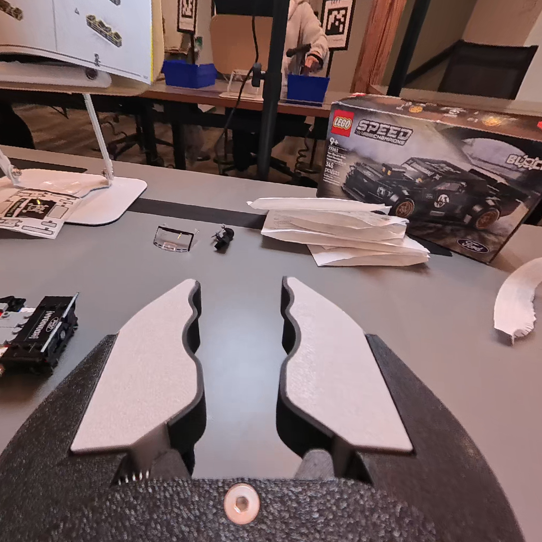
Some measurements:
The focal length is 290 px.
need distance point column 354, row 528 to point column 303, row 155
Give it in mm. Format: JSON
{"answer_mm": 3106}
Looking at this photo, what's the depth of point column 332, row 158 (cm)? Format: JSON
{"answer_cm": 47.3}
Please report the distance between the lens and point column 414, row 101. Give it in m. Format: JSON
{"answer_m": 0.408}
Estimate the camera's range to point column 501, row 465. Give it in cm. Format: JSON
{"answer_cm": 19.1}
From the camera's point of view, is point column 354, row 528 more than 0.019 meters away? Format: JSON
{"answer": true}
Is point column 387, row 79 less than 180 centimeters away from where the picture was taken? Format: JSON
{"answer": false}
